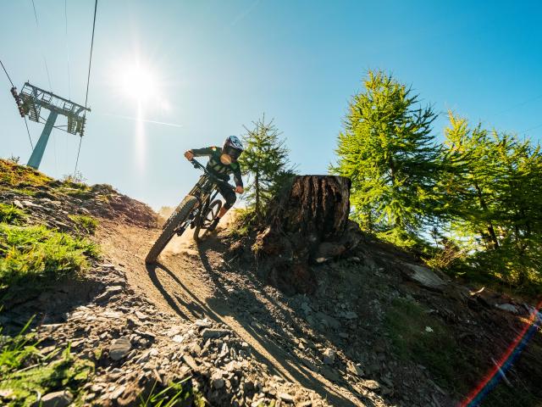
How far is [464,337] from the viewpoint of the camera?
5582 millimetres

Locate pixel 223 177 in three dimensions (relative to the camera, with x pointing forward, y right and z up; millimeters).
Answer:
(7277, -1568, 862)

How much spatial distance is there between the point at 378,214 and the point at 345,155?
131 inches

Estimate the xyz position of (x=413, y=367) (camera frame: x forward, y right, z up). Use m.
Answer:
(4.66, 3.05, -3.50)

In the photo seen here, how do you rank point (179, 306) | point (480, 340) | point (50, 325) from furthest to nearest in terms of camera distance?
point (480, 340), point (179, 306), point (50, 325)

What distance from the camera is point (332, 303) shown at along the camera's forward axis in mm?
6027

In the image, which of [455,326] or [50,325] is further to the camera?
[455,326]

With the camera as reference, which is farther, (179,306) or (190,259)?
(190,259)

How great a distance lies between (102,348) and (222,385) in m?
1.17

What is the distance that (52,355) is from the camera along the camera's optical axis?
183 centimetres

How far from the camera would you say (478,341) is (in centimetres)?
561

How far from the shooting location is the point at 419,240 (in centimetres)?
934

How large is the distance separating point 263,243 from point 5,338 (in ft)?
18.2

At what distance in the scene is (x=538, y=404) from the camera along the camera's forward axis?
462 cm

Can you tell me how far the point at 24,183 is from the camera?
18.4ft

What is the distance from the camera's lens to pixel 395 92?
1075 cm

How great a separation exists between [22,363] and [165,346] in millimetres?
1063

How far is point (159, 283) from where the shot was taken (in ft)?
14.9

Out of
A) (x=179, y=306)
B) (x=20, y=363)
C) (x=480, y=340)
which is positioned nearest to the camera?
(x=20, y=363)

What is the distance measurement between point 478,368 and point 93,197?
40.3ft

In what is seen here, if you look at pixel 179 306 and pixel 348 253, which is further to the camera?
pixel 348 253

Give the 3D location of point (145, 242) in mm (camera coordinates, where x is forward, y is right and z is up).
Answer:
(7195, -4149, -1271)

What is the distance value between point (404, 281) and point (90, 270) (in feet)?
27.4
